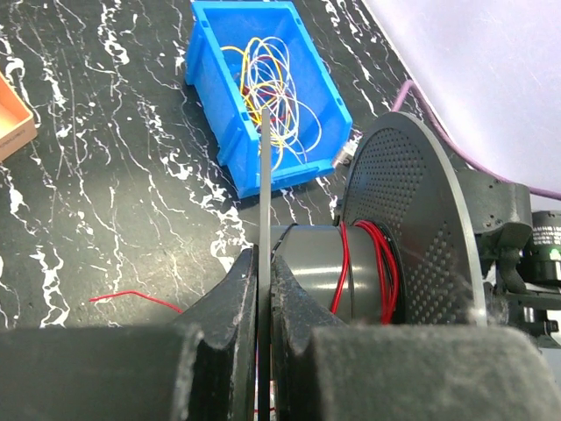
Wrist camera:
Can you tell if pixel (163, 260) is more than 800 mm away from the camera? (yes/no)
no
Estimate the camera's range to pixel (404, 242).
Looks like 157 mm.
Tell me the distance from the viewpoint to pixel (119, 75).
It's about 515 mm away.
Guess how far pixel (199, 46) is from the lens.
That's 482 mm.
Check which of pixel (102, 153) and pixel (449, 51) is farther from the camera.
I'd go with pixel (449, 51).
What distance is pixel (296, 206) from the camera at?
552 mm or so.
